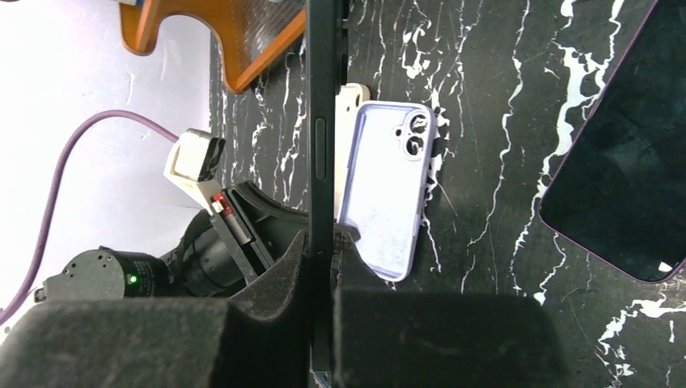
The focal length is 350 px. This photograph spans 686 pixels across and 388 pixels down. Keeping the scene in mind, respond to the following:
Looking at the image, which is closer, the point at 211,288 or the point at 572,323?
the point at 572,323

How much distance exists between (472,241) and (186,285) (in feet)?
0.805

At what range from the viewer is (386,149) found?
32.1 centimetres

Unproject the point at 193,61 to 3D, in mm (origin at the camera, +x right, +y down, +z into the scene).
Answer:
(-313, -284, 727)

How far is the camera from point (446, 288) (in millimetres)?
285

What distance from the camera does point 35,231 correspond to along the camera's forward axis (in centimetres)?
64.7

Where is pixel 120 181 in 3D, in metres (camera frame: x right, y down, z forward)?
(-0.453, -0.033, 0.708)

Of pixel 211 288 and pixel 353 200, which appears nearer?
pixel 211 288

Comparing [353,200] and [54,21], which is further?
[54,21]

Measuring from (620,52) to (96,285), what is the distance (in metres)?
0.354

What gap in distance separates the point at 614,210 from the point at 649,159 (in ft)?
0.097

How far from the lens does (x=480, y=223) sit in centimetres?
25.5

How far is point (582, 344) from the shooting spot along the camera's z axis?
0.679 feet

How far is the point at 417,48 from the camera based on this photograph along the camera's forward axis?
29.1cm

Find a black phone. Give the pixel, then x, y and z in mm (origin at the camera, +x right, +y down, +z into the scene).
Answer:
[323,121], at (-5, -21, 98)

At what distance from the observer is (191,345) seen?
0.031 m

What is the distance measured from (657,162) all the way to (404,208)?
0.175 metres

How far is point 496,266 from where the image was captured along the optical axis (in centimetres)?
24.8
